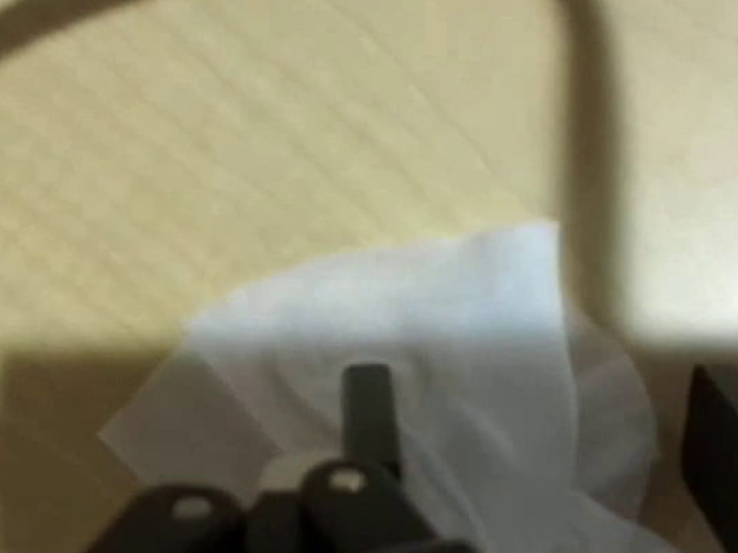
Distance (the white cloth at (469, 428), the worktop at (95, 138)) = 0.093 metres
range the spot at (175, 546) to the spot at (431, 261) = 0.089 metres
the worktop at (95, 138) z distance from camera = 0.202 metres
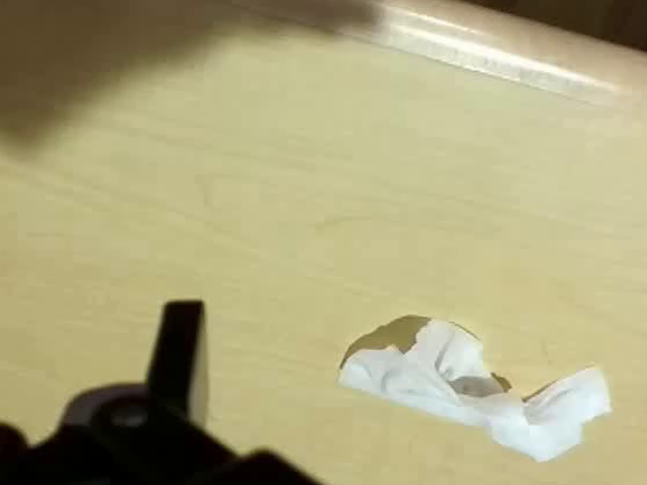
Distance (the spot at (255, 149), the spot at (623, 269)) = 0.211 metres
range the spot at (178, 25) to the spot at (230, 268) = 0.139 metres
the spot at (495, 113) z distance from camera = 0.434 metres
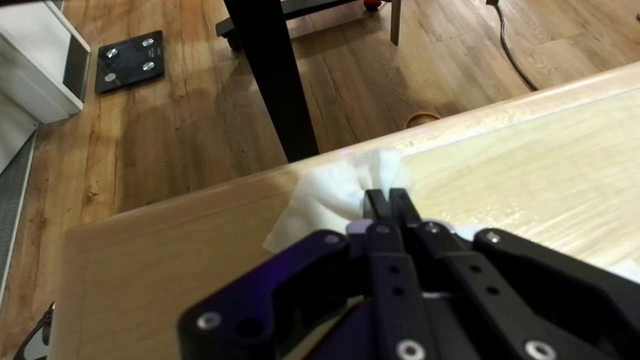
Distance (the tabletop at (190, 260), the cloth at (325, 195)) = 0.074 metres
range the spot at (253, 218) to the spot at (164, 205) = 0.053 metres
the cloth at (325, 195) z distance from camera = 0.177 metres
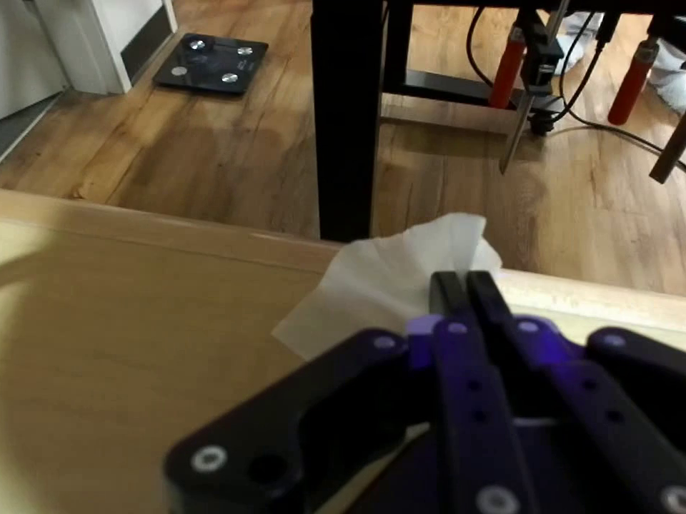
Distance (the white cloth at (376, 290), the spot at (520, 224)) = 1.156 metres
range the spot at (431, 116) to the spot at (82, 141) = 0.950 metres
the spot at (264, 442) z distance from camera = 0.091 metres
